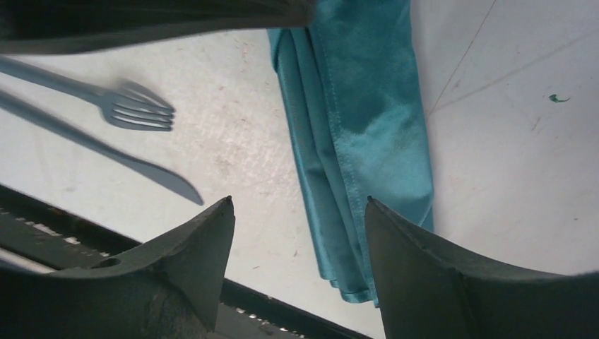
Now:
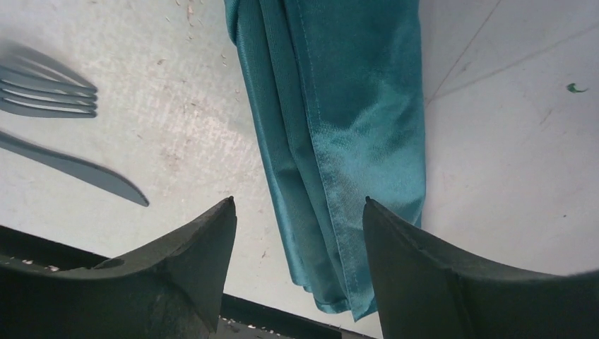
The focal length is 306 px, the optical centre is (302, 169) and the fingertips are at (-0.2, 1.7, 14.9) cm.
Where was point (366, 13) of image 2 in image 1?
[372, 45]
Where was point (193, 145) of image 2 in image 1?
[241, 152]
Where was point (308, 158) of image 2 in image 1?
[332, 159]
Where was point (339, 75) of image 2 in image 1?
[353, 91]
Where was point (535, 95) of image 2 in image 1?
[522, 105]
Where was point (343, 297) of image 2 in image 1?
[365, 287]
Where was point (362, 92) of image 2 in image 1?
[372, 104]
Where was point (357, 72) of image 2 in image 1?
[367, 88]
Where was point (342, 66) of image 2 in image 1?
[355, 85]
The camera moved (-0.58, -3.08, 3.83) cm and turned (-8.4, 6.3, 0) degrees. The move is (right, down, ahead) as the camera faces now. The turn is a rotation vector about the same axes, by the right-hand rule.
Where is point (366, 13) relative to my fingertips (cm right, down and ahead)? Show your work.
Match in image 1: (372, 45)
Lens distortion: small
Corrected for the turn = (372, 45) rotated by (8.4, -6.3, 0) degrees = (341, -8)
Parallax in x = 341 - 366 = -25 px
Pixels from centre = 341 - 302 = 39 px
Depth = (focal length * move right - pixels from centre * move ahead) / parallax = (306 * (-0.58) - 39 * 3.83) / (-25) = (-177.48 - 149.37) / (-25) = -326.85 / (-25) = 13.1 cm
Right of the camera = (x - centre x) * depth / focal length = (366 - 302) * 13.1 / 306 = 2.7 cm
Down from the camera = (y - centre y) * depth / focal length = (13 - 169) * 13.1 / 306 = -6.7 cm
From the fingertips = (right, down, depth) - fingertips = (2.7, -6.7, 13.1) - (-0.2, 1.7, 14.9) = (2.9, -8.4, -1.8) cm
Between the fingers? no
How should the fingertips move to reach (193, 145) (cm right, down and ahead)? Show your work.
Match in image 1: (241, 152)
Lens distortion: small
Corrected for the turn = (241, 152) rotated by (8.4, -6.3, 0) degrees = (203, 105)
Parallax in y = 105 - 145 = -40 px
Pixels from centre = 105 - 169 = -64 px
Depth = (focal length * move down - pixels from centre * move ahead) / parallax = (306 * (-3.08) - (-64) * 3.83) / (-40) = (-942.48 - (-245.12)) / (-40) = -697.36 / (-40) = 17.4 cm
Right of the camera = (x - centre x) * depth / focal length = (193 - 302) * 17.4 / 306 = -6.2 cm
Down from the camera = (y - centre y) * depth / focal length = (145 - 169) * 17.4 / 306 = -1.4 cm
From the fingertips = (right, down, depth) - fingertips = (-6.2, -1.4, 17.4) - (-0.2, 1.7, 14.9) = (-6.0, -3.1, 2.5) cm
Between the fingers? no
